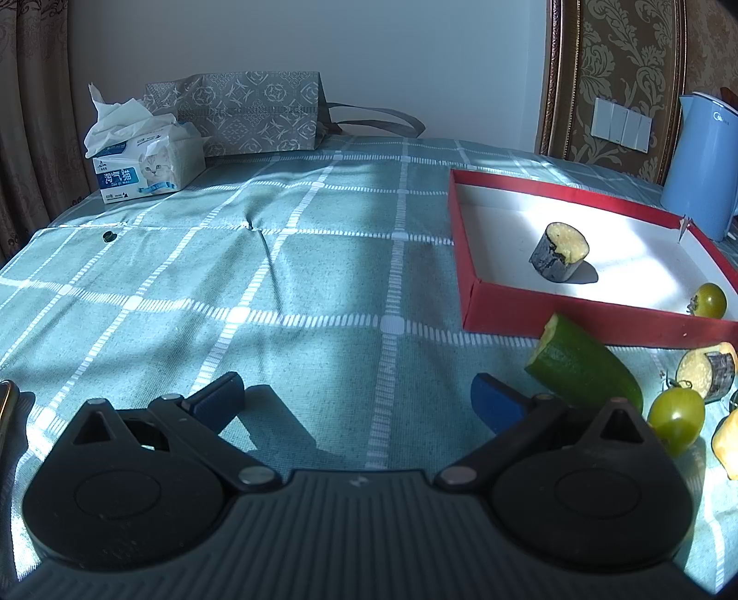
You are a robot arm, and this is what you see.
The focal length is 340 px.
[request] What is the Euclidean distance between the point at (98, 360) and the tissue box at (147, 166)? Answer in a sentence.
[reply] I'd say 280 millimeters.
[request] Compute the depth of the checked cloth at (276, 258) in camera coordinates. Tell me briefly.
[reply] Somewhere near 245 millimeters.
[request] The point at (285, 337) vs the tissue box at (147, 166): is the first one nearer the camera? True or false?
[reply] true
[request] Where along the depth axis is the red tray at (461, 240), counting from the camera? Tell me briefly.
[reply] Looks like 206 millimeters.
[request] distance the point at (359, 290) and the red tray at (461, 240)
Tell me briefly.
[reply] Best guess: 71 millimeters.
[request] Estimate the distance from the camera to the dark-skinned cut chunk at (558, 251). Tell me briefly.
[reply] 200 millimeters or so.
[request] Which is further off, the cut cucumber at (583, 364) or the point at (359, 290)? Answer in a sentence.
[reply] The more distant is the point at (359, 290).
